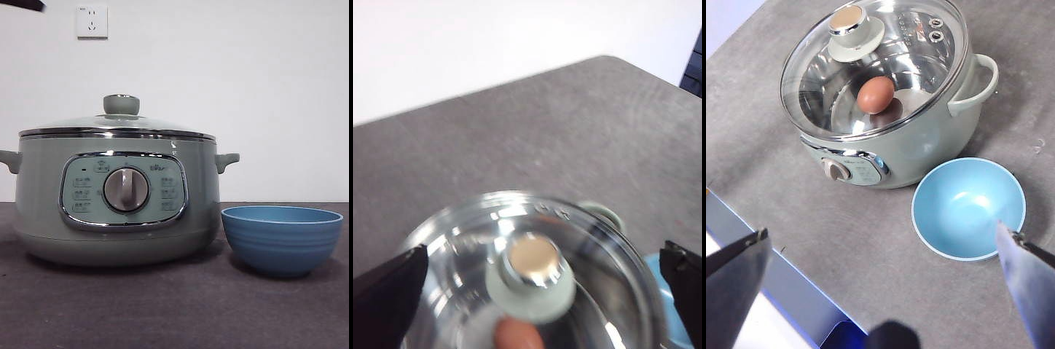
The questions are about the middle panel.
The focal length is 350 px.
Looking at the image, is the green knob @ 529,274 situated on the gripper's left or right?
Should be left.
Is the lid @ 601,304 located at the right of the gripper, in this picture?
Yes.
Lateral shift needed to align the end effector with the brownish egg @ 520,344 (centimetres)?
Maybe 2.4 centimetres left.
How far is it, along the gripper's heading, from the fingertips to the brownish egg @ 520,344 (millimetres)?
About 133 millimetres, forward only.
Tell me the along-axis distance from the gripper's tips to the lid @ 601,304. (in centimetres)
Roughly 19.3 centimetres.
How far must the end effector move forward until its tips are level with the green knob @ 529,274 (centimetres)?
I'd say 9.8 centimetres.
